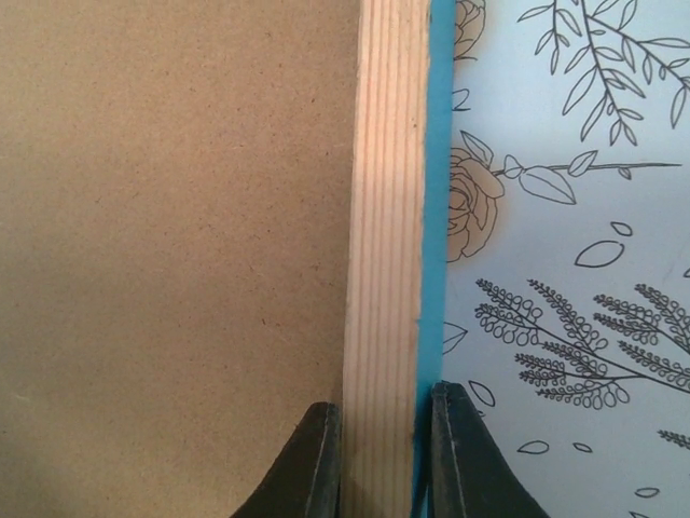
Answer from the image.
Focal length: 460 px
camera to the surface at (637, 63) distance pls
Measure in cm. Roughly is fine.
I'd estimate 9 cm.
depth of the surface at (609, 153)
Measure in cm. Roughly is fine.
9 cm or so.
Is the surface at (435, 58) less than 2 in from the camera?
no
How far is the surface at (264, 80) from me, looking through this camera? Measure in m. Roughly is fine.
The depth is 0.11 m.
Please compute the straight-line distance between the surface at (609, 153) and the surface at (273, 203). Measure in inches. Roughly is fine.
Straight line: 3 in.
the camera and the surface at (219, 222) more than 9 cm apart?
yes
